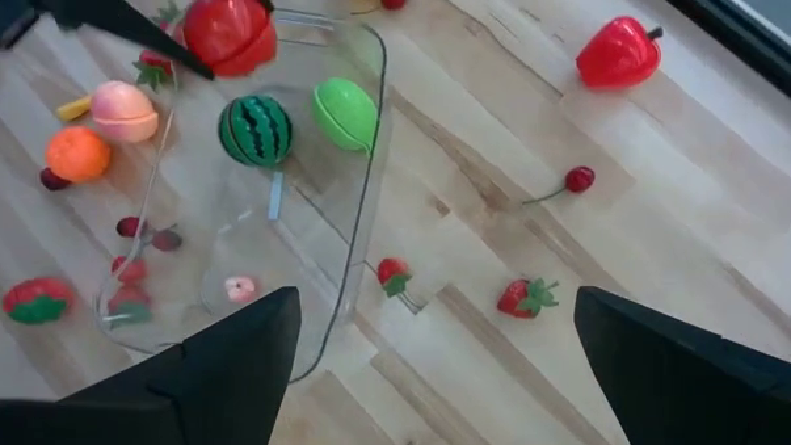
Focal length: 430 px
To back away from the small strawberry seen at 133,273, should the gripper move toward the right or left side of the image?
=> right
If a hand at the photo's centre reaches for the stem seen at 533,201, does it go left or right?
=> right
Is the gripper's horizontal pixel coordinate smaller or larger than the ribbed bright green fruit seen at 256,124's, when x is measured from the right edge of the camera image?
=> smaller
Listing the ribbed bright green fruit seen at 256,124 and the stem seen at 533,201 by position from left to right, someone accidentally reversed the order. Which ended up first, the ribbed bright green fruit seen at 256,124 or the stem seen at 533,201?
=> the stem
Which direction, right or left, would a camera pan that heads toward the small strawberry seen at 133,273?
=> left
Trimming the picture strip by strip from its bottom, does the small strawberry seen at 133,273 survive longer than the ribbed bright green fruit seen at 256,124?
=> no
